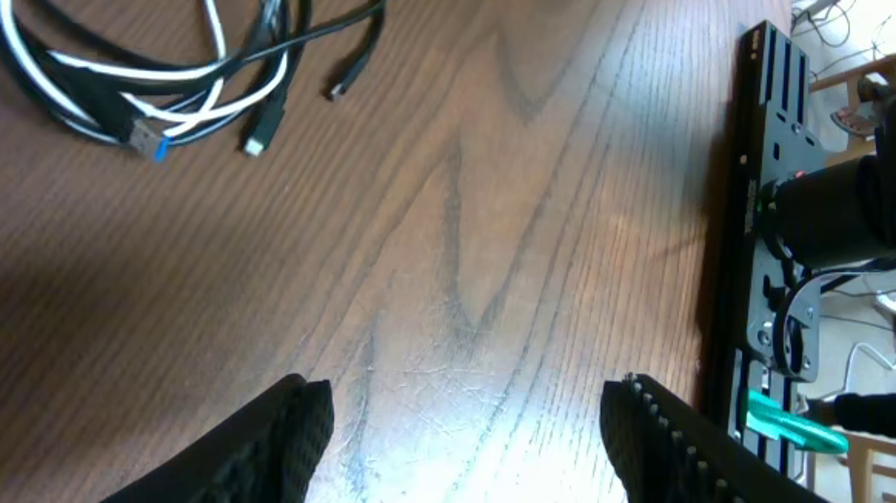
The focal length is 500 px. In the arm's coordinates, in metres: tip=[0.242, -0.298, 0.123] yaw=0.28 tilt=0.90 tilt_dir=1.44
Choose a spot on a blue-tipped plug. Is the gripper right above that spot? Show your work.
Blue-tipped plug: pixel (145, 143)
Spot straight below the gripper: (324, 404)
Offset right in the picture ≈ -0.083 m
Offset up in the picture ≈ 0.097 m
Picture right, in the arm's axes = (cos(yaw), sin(yaw)) = (cos(0.28), sin(0.28)) = (0.961, 0.276)
Picture up, in the arm's axes = (-sin(yaw), cos(yaw)) = (-0.276, 0.961)
Move = offset right × picture right + offset up × picture up = -0.083 × (0.961, 0.276) + 0.097 × (-0.276, 0.961) = (-0.107, 0.070) m
Goal = tip + move = (0.242, -0.298) + (-0.107, 0.070) = (0.135, -0.228) m
Length of the move = √((-0.107)² + 0.070²) = 0.128 m
Lined up (within 0.02 m)? 0.128 ≥ 0.02, so no
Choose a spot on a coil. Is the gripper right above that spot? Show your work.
Coil: pixel (205, 96)
Spot straight below the gripper: (324, 404)
Offset right in the picture ≈ -0.066 m
Offset up in the picture ≈ 0.125 m
Picture right, in the arm's axes = (cos(yaw), sin(yaw)) = (cos(0.28), sin(0.28)) = (0.961, 0.276)
Picture up, in the arm's axes = (-sin(yaw), cos(yaw)) = (-0.276, 0.961)
Move = offset right × picture right + offset up × picture up = -0.066 × (0.961, 0.276) + 0.125 × (-0.276, 0.961) = (-0.098, 0.102) m
Goal = tip + move = (0.242, -0.298) + (-0.098, 0.102) = (0.144, -0.196) m
Length of the move = √((-0.098)² + 0.102²) = 0.141 m
Lined up (within 0.02 m)? 0.141 ≥ 0.02, so no
